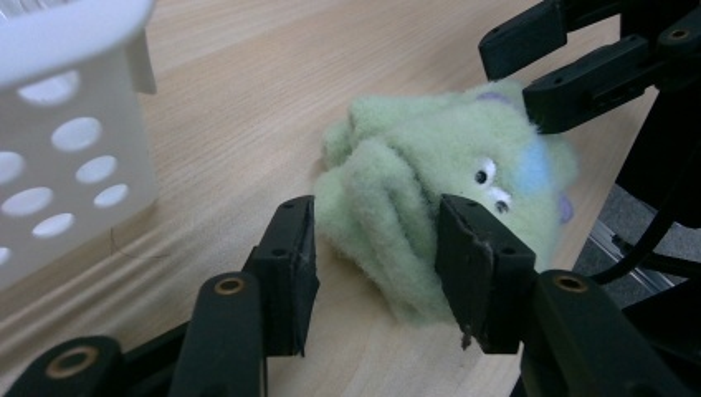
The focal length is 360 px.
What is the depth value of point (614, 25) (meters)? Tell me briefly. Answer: Point (614, 25) lies at roughly 0.31 metres from the camera.
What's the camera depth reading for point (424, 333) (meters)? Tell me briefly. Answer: The distance from the camera to point (424, 333) is 0.14 metres.
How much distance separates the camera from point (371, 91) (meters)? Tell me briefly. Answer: The camera is separated from point (371, 91) by 0.19 metres.
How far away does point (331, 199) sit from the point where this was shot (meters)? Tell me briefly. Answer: Looking through the camera, point (331, 199) is about 0.11 metres away.
